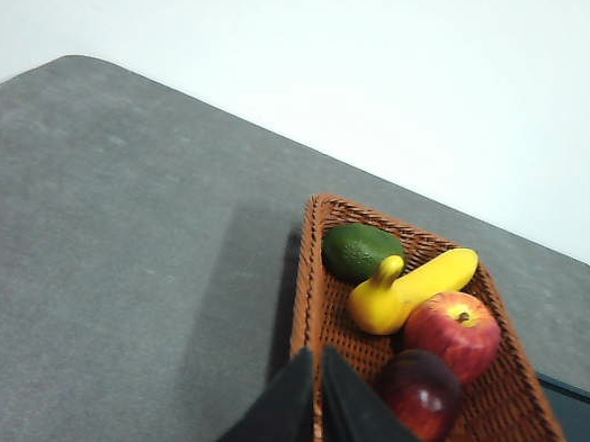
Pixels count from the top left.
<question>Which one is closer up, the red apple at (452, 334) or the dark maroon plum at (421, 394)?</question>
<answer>The dark maroon plum is nearer.</answer>
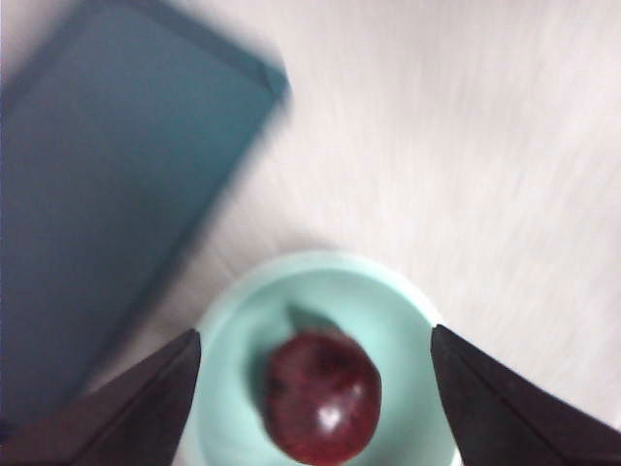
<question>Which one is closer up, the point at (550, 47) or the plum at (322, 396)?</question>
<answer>The plum at (322, 396) is nearer.</answer>
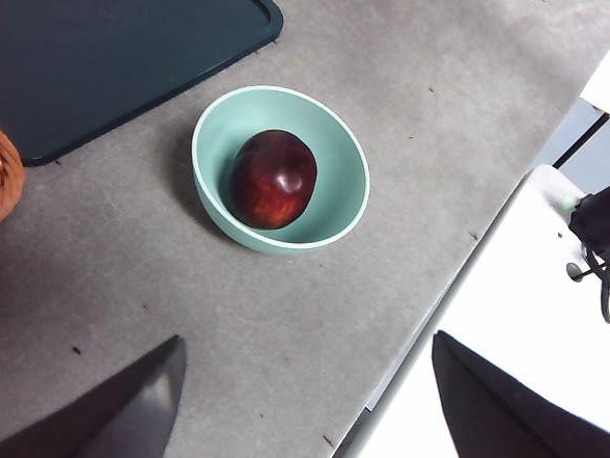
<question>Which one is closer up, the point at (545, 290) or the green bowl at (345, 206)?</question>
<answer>The green bowl at (345, 206) is nearer.</answer>
